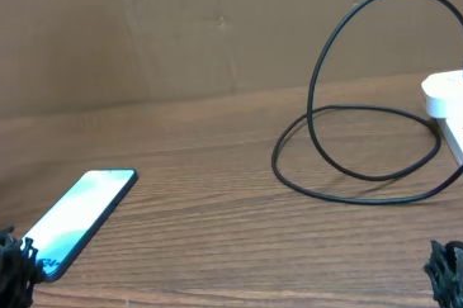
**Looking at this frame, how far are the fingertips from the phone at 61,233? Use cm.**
36.9 centimeters

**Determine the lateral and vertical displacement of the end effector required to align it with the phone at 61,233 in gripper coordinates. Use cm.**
17.9 centimeters to the left, 21.0 centimeters down

